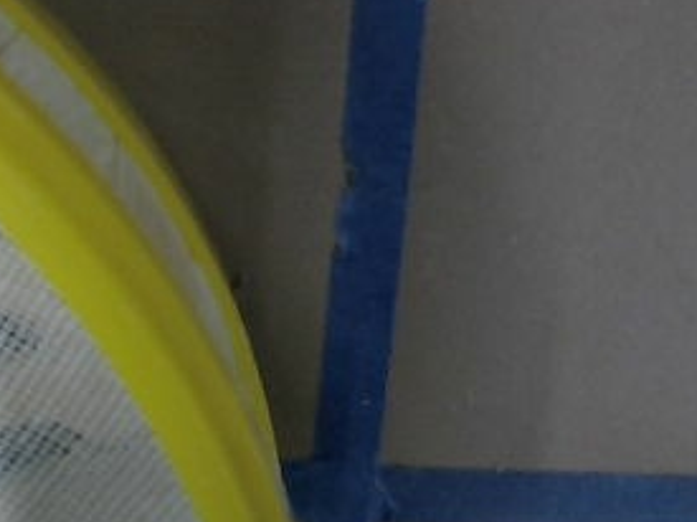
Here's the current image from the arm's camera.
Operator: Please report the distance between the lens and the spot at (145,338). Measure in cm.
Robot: The picture puts the spot at (145,338) at a depth of 10.3 centimetres.
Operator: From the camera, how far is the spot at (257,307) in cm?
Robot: The camera is separated from the spot at (257,307) by 16.9 centimetres.
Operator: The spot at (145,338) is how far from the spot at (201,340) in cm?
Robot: Going straight from the spot at (201,340) to the spot at (145,338) covers 0.6 centimetres.
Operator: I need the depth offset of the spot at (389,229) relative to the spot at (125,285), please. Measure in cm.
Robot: The distance from the camera to the spot at (389,229) minus the distance to the spot at (125,285) comes out to 6.6 centimetres.
